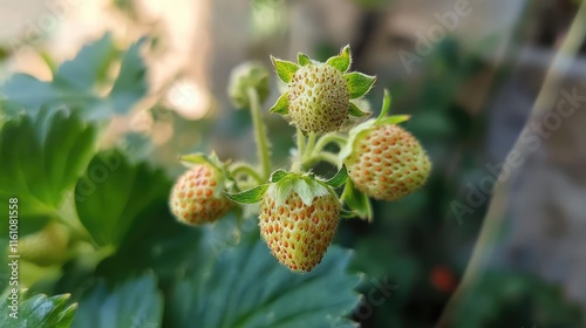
What's the distance between the drooping fruit cluster at 299,189 and the strawberry stem at 259,134? I need it in centimetres. No need to be exact. Reply in plain English.
=> Straight line: 4 cm.
How long is the green calyx at 290,186, as best you can tell? I need it in centimetres. No need to be exact. Reply in plain English.
=> Estimated 3 cm.
Between the drooping fruit cluster at 299,189 and the green leaf at 116,196, which is further from where the shot was taken? Reply in plain English.
=> The green leaf is further.
the drooping fruit cluster at 299,189, width
I need it in centimetres. No need to be exact. Reply in plain English.
=> About 6 cm across.
